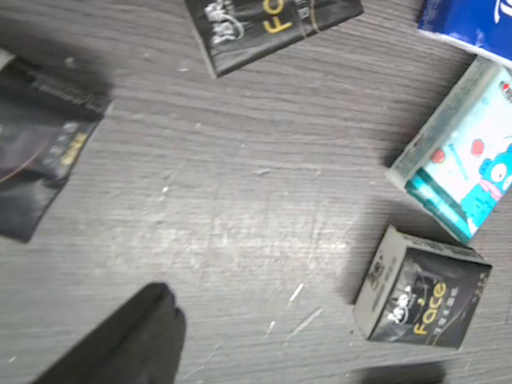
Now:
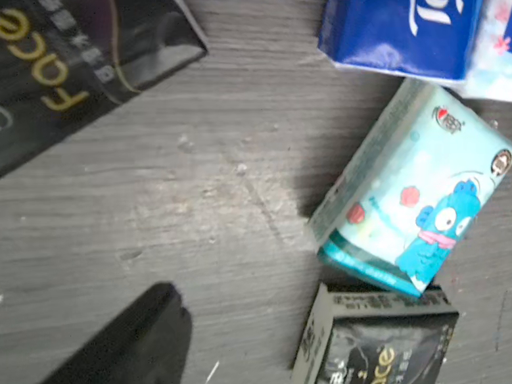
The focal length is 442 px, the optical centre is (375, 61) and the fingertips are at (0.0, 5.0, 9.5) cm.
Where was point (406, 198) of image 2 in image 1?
[475, 148]
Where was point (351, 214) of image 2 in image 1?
[433, 156]
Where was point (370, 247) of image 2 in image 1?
[445, 184]
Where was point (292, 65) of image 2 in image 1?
[396, 40]
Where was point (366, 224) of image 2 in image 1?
[445, 164]
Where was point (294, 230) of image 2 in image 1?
[375, 176]
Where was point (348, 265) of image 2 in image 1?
[426, 198]
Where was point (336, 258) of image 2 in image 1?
[420, 190]
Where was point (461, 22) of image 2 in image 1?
out of view
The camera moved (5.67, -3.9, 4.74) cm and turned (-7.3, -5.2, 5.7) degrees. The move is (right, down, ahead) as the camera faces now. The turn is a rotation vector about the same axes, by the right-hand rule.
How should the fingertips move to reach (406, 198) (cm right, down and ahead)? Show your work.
In image 1: (475, 148)
Lens distortion: small
With the camera's turn undone = (475, 148) rotated by (7.3, 5.2, -5.7) degrees = (522, 80)
Shift in y = 80 - 198 = -118 px
Pixels from centre = 80 - 61 = 19 px
Depth = (focal length · move down - pixels from centre · move ahead) / shift = (442 · (-3.9) - 19 · 4.74) / (-118) = (-1723.8 - 90.06) / (-118) = -1813.86 / (-118) = 15.4 cm
Right of the camera ≈ 1.1 cm
Down from the camera ≈ 4.4 cm
Offset = (right, down, depth) - fingertips = (1.1, 4.4, 15.4) - (0.0, 5.0, 9.5) = (1.1, -0.6, 5.9) cm
Is that point where the fingertips would close? no
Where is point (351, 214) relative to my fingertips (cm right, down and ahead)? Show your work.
In image 1: (433, 156)
Lens distortion: small
With the camera's turn undone = (433, 156) rotated by (7.3, 5.2, -5.7) degrees = (479, 91)
Shift in x = 479 - 351 = 128 px
Pixels from centre = 479 - 375 = 104 px
Depth = (focal length · move right - pixels from centre · move ahead) / shift = (442 · 5.67 - 104 · 4.74) / 128 = (2506.14 - 492.96) / 128 = 2013.18 / 128 = 15.7 cm
Right of the camera ≈ -0.9 cm
Down from the camera ≈ 5.1 cm
Offset = (right, down, depth) - fingertips = (-0.9, 5.1, 15.7) - (0.0, 5.0, 9.5) = (-0.9, 0.1, 6.2) cm
Is that point where the fingertips would close? no
